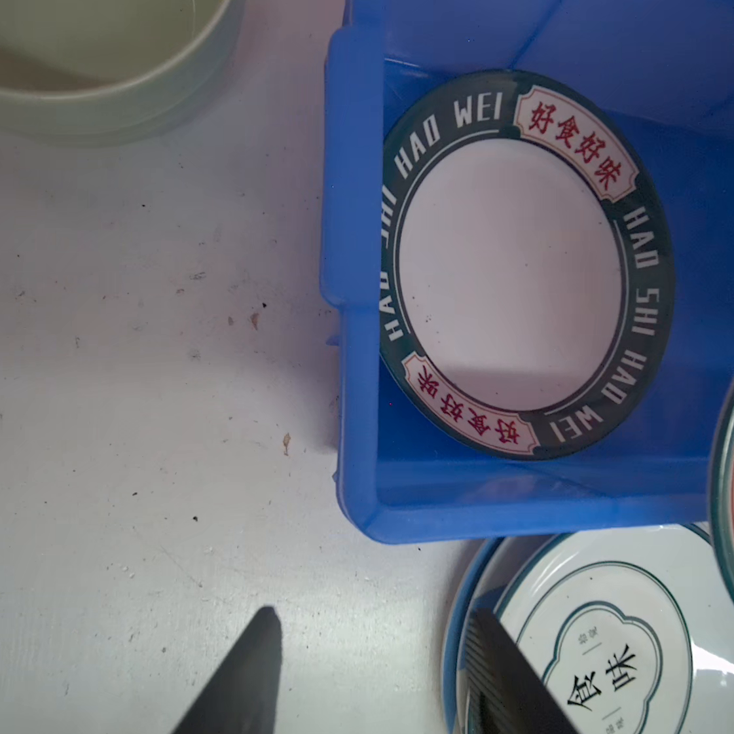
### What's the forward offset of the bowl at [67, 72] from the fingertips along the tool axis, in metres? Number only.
0.198

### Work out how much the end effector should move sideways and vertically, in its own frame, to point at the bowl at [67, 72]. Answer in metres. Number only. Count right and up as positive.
[-0.147, 0.120]

